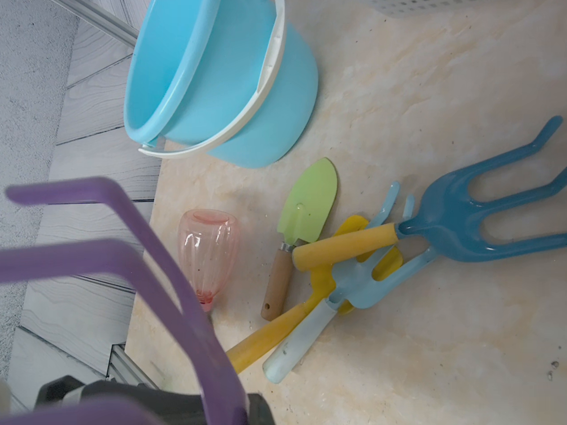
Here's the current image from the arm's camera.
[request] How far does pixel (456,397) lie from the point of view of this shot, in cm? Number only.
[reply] 22.4
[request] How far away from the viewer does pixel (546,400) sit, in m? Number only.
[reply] 0.197
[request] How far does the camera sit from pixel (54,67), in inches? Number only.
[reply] 24.2
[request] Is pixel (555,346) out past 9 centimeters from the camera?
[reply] Yes.
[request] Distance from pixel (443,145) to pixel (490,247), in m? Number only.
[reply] 0.088
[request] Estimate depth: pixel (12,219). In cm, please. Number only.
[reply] 55.0
